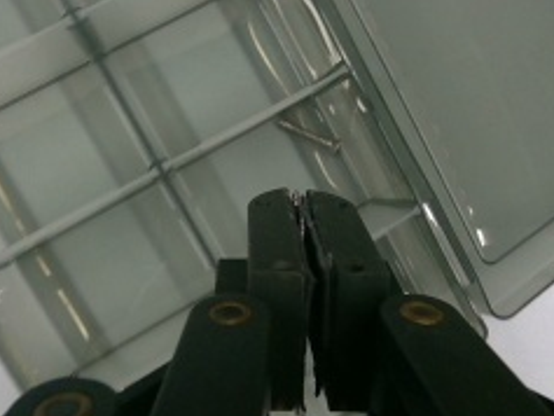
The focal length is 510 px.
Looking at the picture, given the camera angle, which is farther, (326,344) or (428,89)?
(428,89)

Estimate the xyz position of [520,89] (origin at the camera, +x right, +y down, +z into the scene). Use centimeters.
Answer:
(9.6, -4.7, 20.5)

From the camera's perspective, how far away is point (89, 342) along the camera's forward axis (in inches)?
7.09

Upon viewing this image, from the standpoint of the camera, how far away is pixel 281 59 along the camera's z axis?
189 mm

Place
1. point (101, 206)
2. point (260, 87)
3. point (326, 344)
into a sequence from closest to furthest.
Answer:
1. point (326, 344)
2. point (101, 206)
3. point (260, 87)

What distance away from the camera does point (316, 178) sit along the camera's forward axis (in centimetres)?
19.4

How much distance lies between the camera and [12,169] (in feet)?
0.568

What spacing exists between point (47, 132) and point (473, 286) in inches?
6.21

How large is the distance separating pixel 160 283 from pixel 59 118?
0.227 ft

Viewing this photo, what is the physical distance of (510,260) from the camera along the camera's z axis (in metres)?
0.198

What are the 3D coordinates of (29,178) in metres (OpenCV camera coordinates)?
(-0.087, -0.010, 0.174)

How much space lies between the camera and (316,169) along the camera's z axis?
0.635 feet

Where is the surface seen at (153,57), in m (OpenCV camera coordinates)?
(-0.045, -0.054, 0.180)

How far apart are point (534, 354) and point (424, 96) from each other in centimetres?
11.6

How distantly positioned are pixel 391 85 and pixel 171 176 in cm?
9.0

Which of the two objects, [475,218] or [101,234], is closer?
[101,234]

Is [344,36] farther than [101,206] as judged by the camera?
Yes

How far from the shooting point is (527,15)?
0.669 feet

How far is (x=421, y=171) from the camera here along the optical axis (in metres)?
0.198

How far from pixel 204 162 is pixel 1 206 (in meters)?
0.073

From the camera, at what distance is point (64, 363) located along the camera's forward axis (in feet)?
0.587

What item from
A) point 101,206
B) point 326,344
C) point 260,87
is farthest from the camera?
point 260,87

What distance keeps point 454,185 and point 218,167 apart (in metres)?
0.091
